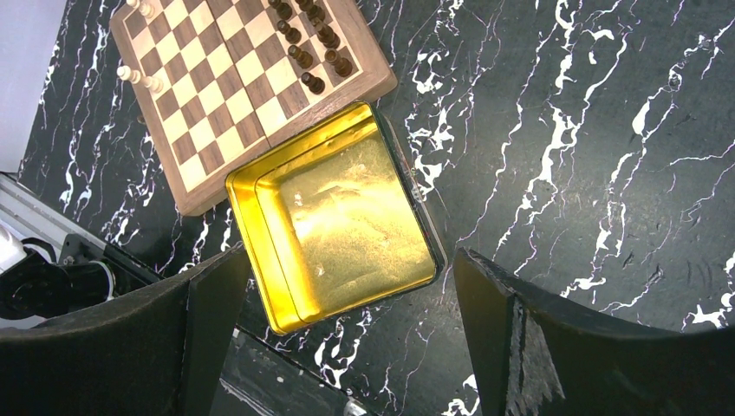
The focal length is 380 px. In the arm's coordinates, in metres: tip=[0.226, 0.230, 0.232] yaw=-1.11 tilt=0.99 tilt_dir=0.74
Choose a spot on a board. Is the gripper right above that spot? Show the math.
Board: at (233, 103)
Going straight down, the gripper lands at: (438, 245)
Gap right in the image ≈ -0.221 m
Gap up in the image ≈ 0.153 m
Image right, in the arm's axes = (cos(yaw), sin(yaw)) = (cos(-1.11), sin(-1.11)) = (0.445, -0.896)
Image up, in the arm's axes = (-sin(yaw), cos(yaw)) = (0.896, 0.445)
Move = gap right × image right + gap up × image up = -0.221 × (0.445, -0.896) + 0.153 × (0.896, 0.445) = (0.039, 0.266) m
New position = tip + move = (0.226, 0.230) + (0.039, 0.266) = (0.265, 0.496) m
Length of the move = √(0.039² + 0.266²) = 0.269 m
Lined up (within 0.02 m)? 0.269 ≥ 0.02, so no
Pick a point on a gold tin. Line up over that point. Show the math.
Gold tin: at (338, 230)
Going straight down, the gripper lands at: (438, 245)
Gap right in the image ≈ -0.109 m
Gap up in the image ≈ 0.015 m
Image right, in the arm's axes = (cos(yaw), sin(yaw)) = (cos(-1.11), sin(-1.11)) = (0.445, -0.896)
Image up, in the arm's axes = (-sin(yaw), cos(yaw)) = (0.896, 0.445)
Move = gap right × image right + gap up × image up = -0.109 × (0.445, -0.896) + 0.015 × (0.896, 0.445) = (-0.035, 0.104) m
New position = tip + move = (0.226, 0.230) + (-0.035, 0.104) = (0.191, 0.334) m
Length of the move = √((-0.035)² + 0.104²) = 0.110 m
Lined up before the move (within 0.02 m)? 0.110 ≥ 0.02, so no
